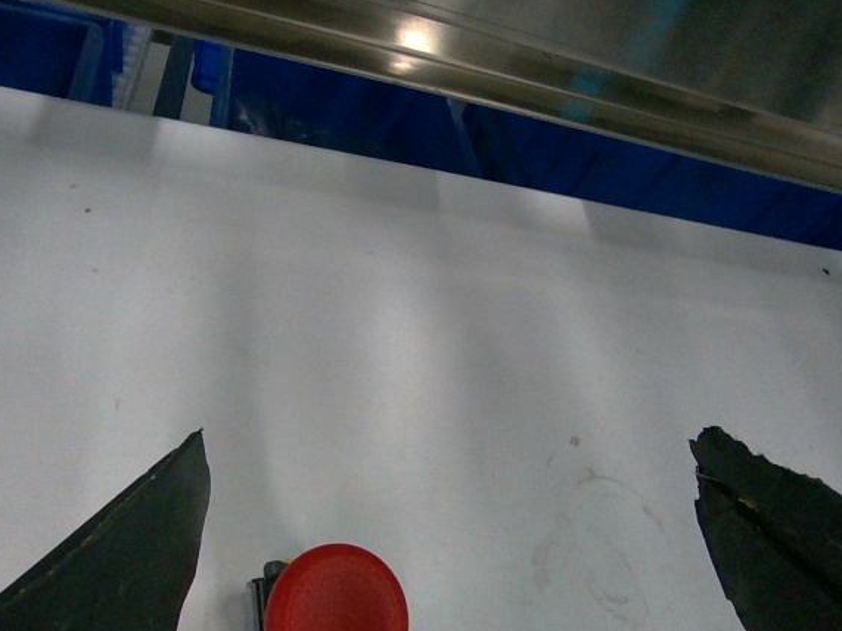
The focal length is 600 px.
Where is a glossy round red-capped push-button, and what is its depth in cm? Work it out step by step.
Position in the image: (338, 609)
Edges: (266, 610), (406, 610)
Size in pixels = 406 - 266 = 140 px
Real size ~ 3.8 cm
Distance = focal length * real size / size in pixels = 600 * 3.8 / 140 = 16.3 cm
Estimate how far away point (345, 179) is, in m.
0.330
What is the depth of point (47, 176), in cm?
27.2
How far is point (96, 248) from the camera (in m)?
0.262
